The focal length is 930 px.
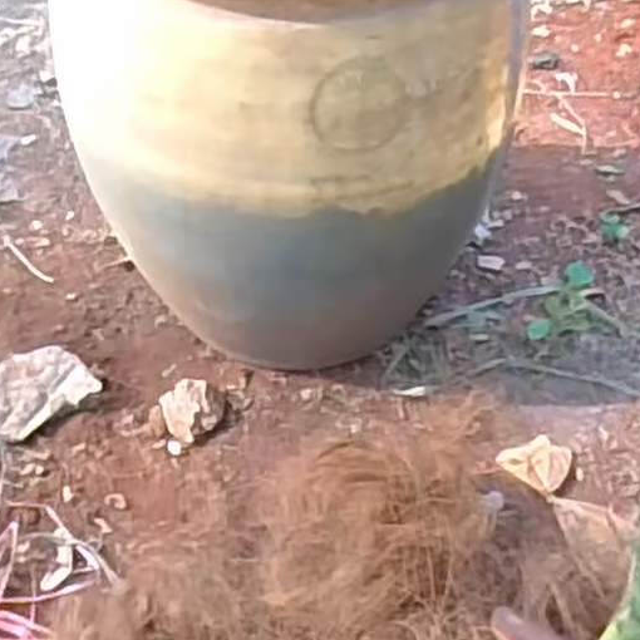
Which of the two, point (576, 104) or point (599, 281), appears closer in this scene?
point (599, 281)

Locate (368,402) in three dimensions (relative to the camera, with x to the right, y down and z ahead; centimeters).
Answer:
(5.1, 8.8, 100.1)

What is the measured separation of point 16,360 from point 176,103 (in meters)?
0.403

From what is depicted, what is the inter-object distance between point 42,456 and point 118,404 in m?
0.102

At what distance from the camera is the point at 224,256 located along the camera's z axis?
2.734 feet

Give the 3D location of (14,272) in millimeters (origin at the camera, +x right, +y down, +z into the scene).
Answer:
(-391, -60, 1170)

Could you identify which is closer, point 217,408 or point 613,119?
point 217,408

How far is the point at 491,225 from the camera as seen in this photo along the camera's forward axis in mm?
1231

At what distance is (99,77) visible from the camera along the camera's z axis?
2.525ft

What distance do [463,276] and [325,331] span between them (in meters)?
0.251

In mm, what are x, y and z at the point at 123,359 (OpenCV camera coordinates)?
(-228, 46, 1069)

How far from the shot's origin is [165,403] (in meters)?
0.963

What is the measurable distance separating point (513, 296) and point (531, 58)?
1.959 feet

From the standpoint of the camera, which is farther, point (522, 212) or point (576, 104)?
point (576, 104)

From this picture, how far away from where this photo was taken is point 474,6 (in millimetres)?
723

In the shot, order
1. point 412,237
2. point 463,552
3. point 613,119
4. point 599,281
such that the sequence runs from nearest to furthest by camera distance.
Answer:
point 463,552
point 412,237
point 599,281
point 613,119

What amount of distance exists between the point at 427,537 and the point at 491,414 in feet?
0.975

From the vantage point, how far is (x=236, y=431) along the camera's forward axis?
0.974 metres

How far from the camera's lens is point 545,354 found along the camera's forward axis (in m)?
1.051

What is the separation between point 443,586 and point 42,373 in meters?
0.501

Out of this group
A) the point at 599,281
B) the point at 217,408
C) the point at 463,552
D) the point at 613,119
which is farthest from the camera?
the point at 613,119

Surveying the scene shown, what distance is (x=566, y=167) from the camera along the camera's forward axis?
1.302 metres

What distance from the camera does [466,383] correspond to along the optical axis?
3.258 feet
